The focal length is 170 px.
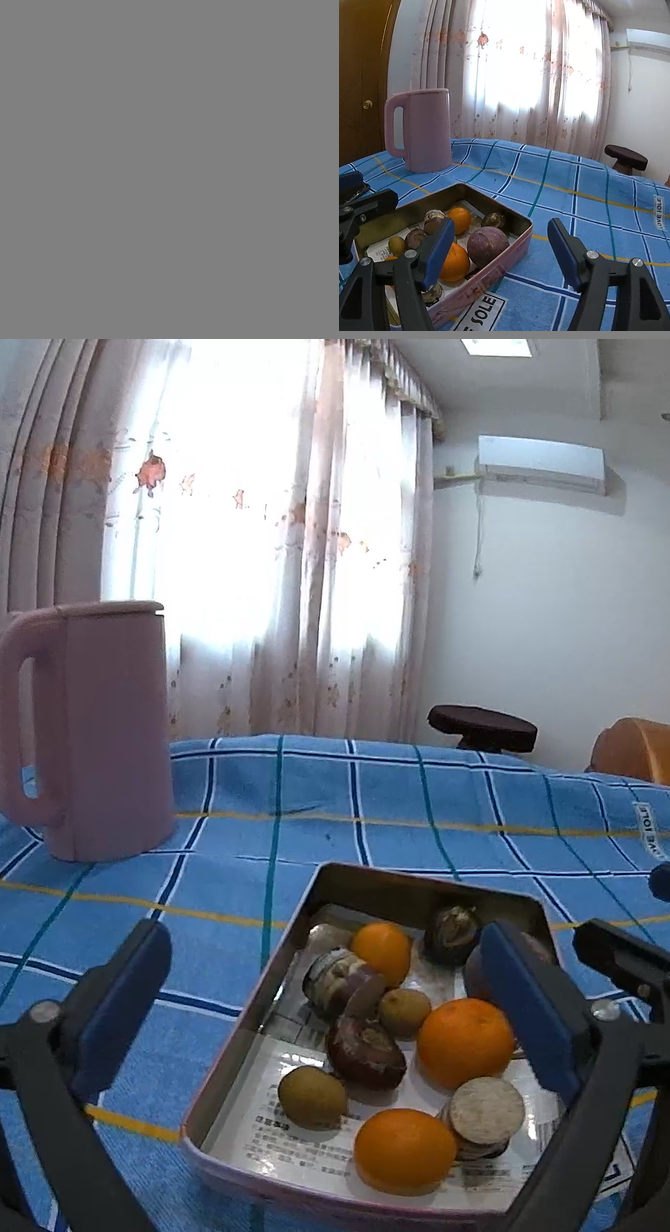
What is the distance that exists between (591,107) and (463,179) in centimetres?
199.2

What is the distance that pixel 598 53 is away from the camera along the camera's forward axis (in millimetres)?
1563

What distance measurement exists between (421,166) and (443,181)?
9.0cm

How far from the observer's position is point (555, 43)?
3.799ft

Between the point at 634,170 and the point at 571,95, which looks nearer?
the point at 571,95

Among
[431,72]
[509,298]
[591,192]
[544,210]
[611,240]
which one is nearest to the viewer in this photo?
[509,298]

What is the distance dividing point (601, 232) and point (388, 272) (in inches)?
11.62

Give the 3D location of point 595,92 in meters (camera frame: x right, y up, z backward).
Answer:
(1.156, 0.944, -1.765)

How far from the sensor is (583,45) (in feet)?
4.63

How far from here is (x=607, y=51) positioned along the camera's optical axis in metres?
1.61

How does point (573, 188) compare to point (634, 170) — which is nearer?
point (573, 188)

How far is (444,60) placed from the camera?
0.83 m

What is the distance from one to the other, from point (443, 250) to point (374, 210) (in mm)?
58

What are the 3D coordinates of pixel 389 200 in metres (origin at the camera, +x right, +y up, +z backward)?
(-0.089, -0.026, -0.106)

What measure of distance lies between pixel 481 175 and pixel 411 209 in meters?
0.21

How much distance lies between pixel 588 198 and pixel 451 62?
1.02m

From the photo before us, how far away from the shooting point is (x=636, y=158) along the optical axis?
1.50m

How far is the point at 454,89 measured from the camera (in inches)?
37.08

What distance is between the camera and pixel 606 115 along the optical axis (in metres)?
1.96

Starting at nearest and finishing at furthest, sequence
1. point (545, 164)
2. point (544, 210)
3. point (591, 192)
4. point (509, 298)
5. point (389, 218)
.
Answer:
point (509, 298), point (389, 218), point (544, 210), point (591, 192), point (545, 164)

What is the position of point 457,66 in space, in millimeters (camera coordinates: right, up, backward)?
(-285, 621, -885)

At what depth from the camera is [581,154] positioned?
1.98 m
